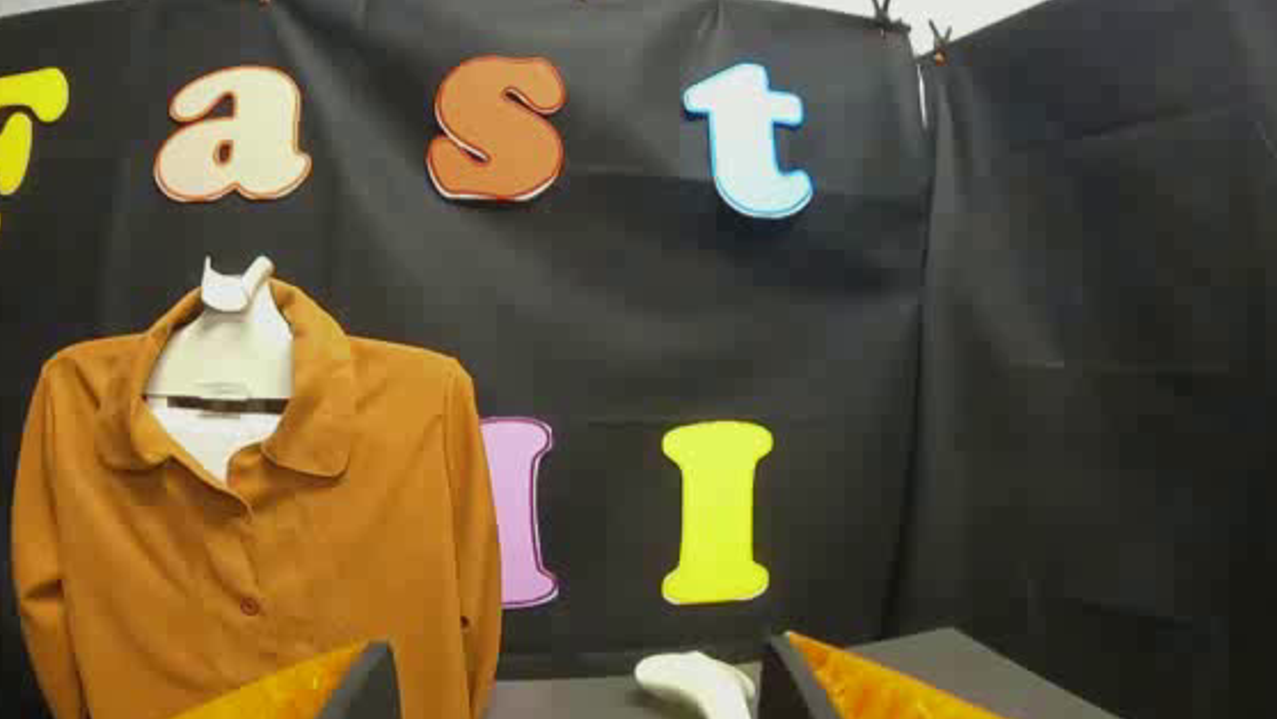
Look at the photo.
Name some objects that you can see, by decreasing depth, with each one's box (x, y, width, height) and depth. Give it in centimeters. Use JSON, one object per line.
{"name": "yellow letter", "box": [661, 421, 113, 186], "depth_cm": 104.9}
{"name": "purple letter", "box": [481, 419, 77, 190], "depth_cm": 99.0}
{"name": "yellow letter", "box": [153, 66, 161, 136], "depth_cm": 93.5}

